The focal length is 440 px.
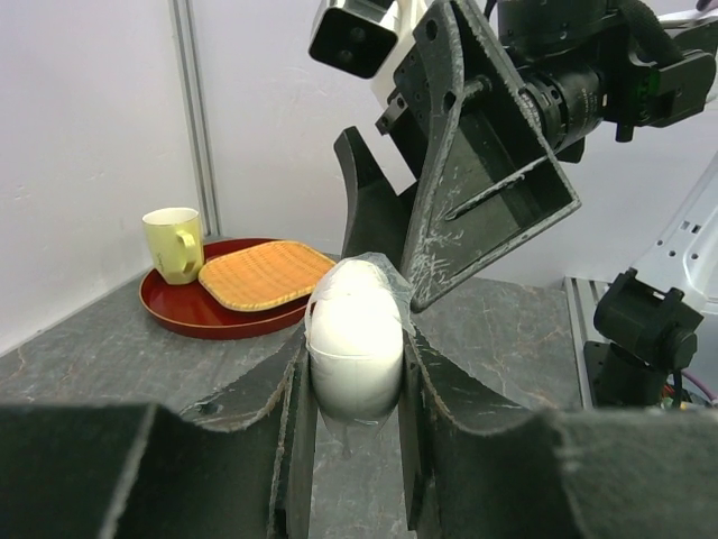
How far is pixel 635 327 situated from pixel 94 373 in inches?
24.04

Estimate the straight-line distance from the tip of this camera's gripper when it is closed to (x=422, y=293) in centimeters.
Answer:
2.5

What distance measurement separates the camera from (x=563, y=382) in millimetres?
536

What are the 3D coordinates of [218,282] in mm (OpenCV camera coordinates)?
(-233, 18, 694)

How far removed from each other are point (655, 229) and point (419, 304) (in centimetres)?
71.7

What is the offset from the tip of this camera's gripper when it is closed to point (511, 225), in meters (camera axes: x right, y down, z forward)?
(0.060, -0.037, 0.027)

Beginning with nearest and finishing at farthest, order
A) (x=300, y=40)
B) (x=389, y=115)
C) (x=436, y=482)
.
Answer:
(x=436, y=482) → (x=389, y=115) → (x=300, y=40)

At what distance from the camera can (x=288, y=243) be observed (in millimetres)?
812

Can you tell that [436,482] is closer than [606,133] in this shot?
Yes

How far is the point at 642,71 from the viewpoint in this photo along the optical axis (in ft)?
0.814

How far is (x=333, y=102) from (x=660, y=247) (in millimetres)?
560

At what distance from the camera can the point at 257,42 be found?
0.772 metres

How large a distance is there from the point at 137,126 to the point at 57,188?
18.0 cm

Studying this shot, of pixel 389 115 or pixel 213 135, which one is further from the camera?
pixel 213 135

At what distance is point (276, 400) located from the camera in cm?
8.1

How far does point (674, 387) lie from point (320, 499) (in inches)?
16.62

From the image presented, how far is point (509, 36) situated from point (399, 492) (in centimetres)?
37.0

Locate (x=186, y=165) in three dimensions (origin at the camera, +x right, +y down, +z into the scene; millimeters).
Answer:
(-357, -211, 876)

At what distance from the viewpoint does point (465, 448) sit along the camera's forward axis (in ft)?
0.145

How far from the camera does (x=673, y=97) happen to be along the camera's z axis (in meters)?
0.255

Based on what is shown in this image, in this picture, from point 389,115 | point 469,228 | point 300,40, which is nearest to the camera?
point 469,228

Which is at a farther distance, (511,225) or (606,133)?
(606,133)

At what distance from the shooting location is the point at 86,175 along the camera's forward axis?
2.208 ft

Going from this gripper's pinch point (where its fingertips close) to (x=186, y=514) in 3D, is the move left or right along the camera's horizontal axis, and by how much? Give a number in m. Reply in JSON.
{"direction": "left", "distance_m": 0.016}

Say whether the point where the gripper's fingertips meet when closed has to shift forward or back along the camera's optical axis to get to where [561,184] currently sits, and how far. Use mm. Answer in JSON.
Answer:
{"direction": "forward", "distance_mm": 23}

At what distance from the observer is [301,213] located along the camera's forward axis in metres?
0.884

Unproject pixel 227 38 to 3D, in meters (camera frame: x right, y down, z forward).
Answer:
(-0.249, -0.418, 0.785)
